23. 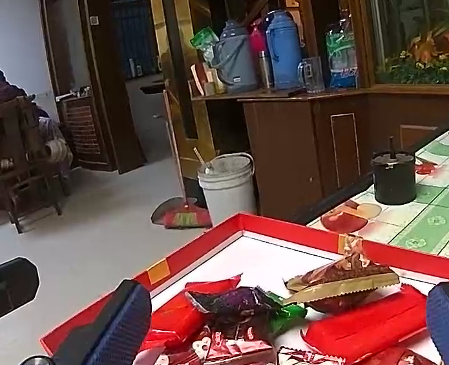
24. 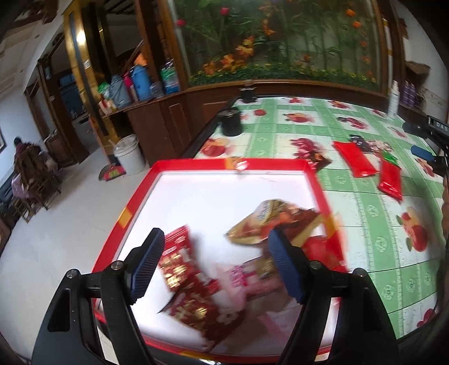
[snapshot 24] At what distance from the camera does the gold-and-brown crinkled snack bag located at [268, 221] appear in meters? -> 0.16
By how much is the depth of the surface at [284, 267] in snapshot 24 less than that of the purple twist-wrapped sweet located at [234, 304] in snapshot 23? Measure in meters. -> 0.19
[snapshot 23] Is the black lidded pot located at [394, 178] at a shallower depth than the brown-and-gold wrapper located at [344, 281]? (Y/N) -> N
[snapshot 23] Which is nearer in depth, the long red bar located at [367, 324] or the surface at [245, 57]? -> long red bar located at [367, 324]
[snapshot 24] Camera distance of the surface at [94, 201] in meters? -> 1.60
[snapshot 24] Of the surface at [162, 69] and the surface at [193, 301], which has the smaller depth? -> surface at [193, 301]
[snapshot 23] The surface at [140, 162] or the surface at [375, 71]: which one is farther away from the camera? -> surface at [140, 162]
